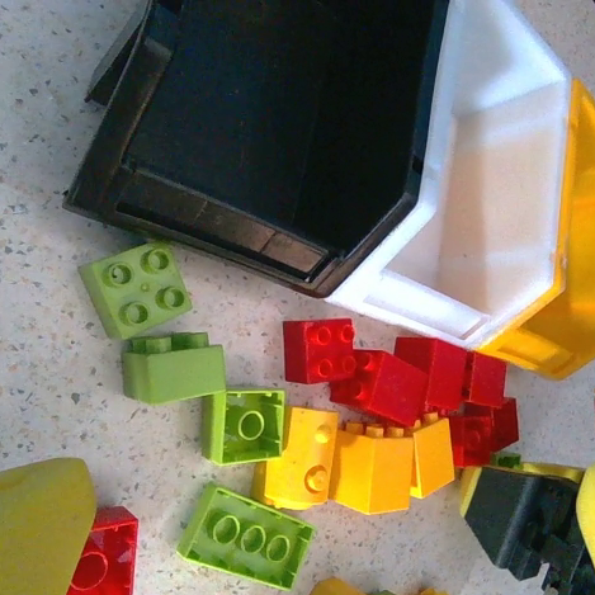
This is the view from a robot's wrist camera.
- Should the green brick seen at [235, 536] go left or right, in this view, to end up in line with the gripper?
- right
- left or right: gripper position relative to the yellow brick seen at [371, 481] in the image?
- left
